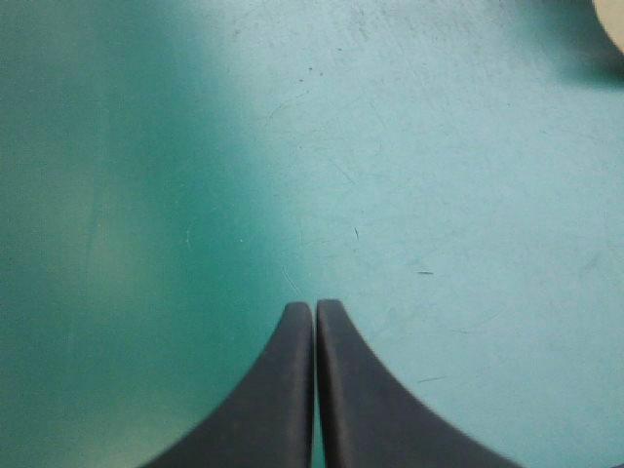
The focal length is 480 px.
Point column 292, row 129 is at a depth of 327 millimeters.
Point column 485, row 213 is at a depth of 306 millimeters.
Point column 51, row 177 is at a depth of 309 millimeters.
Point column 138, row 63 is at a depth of 341 millimeters.
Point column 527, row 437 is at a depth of 249 millimeters.
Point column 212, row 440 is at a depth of 64 millimeters.
